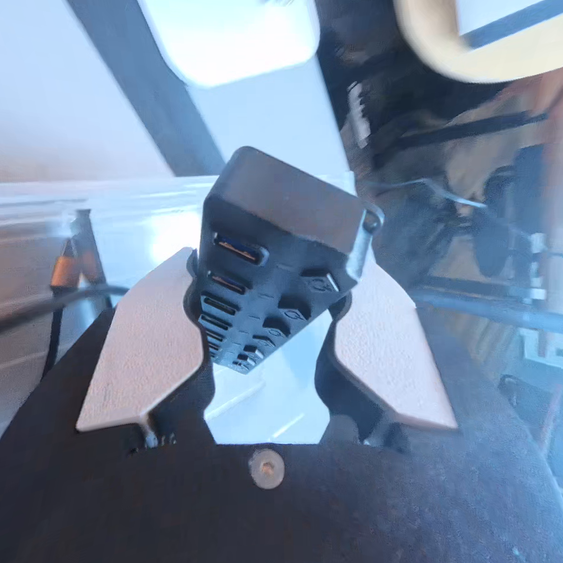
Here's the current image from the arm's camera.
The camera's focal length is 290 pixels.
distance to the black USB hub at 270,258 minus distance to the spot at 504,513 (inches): 1.1
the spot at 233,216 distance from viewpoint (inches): 2.8
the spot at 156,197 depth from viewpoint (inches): 6.3
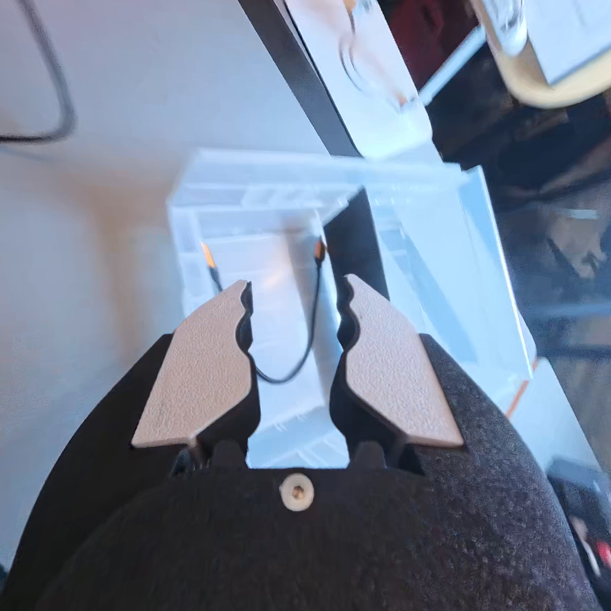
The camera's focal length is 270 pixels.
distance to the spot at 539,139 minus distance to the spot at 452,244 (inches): 45.2
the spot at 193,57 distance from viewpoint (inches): 10.2
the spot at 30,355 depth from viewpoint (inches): 7.2
